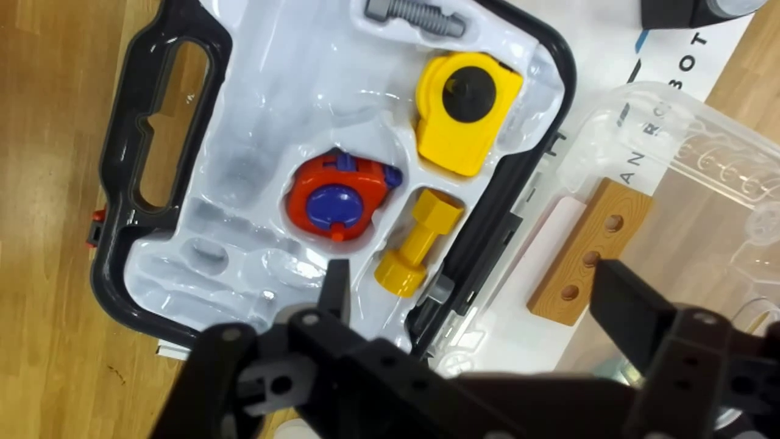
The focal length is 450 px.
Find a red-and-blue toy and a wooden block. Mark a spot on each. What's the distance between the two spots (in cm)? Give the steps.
Red-and-blue toy: at (342, 185), depth: about 26.1 cm
Wooden block: at (618, 205), depth: about 30.6 cm
Difference across the image: about 18.4 cm
Depth difference = 30.6 - 26.1 = 4.5 cm
Straight-line distance = sqrt(difference across the image^2 + depth difference^2) = sqrt(18.4^2 + 4.5^2) = 18.9 cm
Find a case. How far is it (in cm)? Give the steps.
Position in the image: (207, 260)
Opposite edges: (101, 163), (527, 180)
Apparent size = sqrt((527 - 101)^2 + (180 - 163)^2) = 426 px
Actual size: about 24.9 cm
Distance from the camera = focal length * actual size / apparent size = 450 * 24.9 / 426 = 26.3 cm
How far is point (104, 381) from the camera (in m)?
0.50
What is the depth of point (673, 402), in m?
0.08
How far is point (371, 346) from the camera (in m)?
0.10
